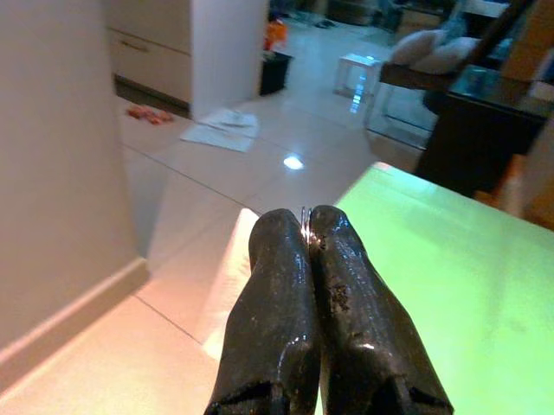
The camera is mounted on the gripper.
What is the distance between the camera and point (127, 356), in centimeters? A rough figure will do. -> 83 cm
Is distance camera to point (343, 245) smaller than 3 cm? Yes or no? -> No
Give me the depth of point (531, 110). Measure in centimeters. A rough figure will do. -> 91 cm
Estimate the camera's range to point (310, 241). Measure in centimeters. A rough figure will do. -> 8 cm
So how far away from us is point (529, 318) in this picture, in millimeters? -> 356 mm
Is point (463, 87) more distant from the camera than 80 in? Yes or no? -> No
